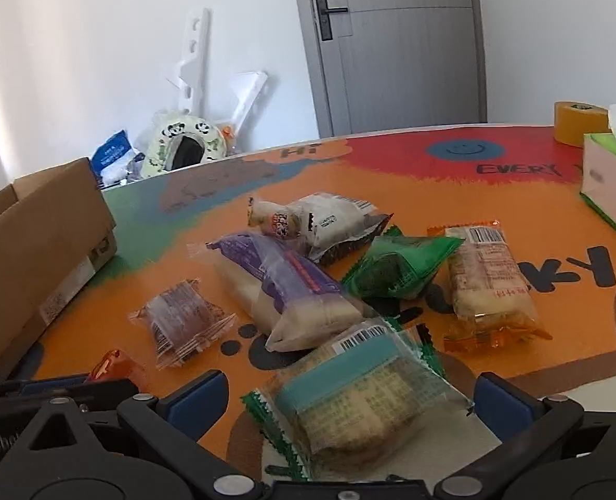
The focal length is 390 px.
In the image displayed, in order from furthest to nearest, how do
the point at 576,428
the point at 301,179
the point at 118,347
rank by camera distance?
the point at 301,179 → the point at 118,347 → the point at 576,428

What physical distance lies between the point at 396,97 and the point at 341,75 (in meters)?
0.29

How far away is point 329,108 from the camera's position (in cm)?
183.0

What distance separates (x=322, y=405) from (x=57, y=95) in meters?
2.47

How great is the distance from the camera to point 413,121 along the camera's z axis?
1.83 metres

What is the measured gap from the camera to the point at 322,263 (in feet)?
0.81

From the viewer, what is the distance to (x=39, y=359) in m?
0.23

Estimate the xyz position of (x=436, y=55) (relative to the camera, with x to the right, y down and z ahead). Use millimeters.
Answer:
(597, -960, 1651)

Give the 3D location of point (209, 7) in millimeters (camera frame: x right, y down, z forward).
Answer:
(-509, -1193, 1594)

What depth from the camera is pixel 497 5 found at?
1285 mm

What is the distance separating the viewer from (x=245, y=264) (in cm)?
22.5

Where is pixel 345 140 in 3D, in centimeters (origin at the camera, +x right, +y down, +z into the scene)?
(5.0, -15.3, 52.4)

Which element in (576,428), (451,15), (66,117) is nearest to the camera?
(576,428)

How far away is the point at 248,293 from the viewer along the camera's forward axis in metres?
0.22

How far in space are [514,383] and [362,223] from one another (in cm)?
14.3

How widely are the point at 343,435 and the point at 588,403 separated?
107mm

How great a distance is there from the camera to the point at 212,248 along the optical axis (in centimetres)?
24.6

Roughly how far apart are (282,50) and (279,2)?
0.816ft

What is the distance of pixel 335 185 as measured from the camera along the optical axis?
15.12 inches

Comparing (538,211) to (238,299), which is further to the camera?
(538,211)

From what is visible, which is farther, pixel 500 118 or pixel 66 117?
pixel 66 117

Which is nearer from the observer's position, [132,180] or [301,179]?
[301,179]

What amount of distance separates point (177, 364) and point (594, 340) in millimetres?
218
